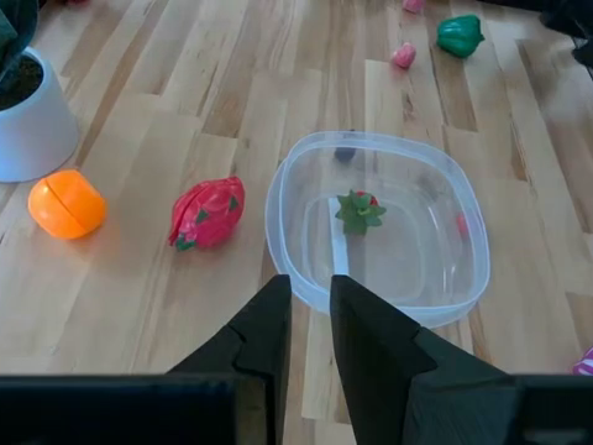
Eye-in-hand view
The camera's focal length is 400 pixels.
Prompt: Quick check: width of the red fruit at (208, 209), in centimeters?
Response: 5.4 centimeters

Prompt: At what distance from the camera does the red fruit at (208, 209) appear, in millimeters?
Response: 301 millimeters

